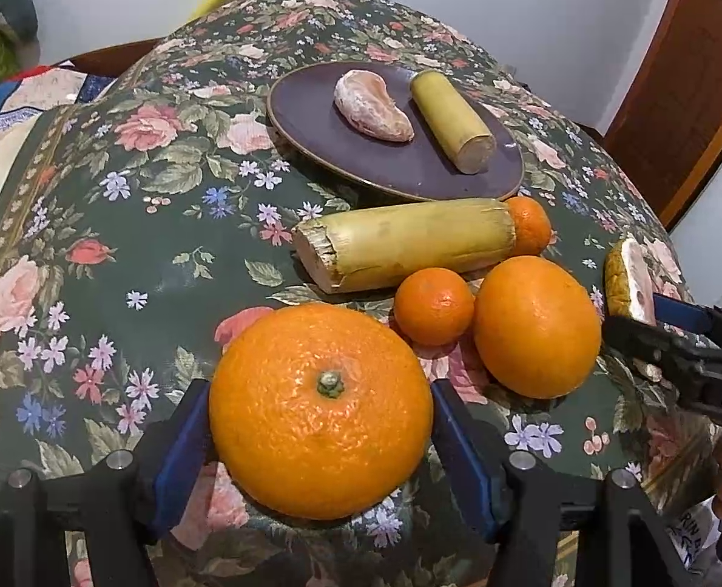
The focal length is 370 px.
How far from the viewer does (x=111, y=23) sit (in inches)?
35.66

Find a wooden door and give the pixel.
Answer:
(718, 79)

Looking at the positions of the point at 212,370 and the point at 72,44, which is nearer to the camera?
the point at 212,370

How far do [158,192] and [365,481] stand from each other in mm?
173

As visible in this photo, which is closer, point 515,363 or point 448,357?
point 515,363

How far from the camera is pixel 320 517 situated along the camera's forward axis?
3.58 inches

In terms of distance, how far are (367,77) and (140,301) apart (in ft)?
0.806

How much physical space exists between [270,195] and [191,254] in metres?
0.058

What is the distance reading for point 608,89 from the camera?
1.642 metres

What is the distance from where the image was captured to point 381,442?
0.292ft

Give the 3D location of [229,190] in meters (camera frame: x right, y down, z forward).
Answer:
(-0.070, -0.056, 0.187)

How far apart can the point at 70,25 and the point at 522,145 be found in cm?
164.0

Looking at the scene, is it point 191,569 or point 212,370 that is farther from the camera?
point 212,370

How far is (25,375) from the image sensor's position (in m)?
0.104

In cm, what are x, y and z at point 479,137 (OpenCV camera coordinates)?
(8.1, -10.3, 22.5)

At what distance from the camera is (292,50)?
37.9cm

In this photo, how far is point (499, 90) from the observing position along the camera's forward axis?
1.369 feet

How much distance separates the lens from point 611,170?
35.7 cm

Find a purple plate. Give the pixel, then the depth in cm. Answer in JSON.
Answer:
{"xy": [371, 167], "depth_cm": 22.0}
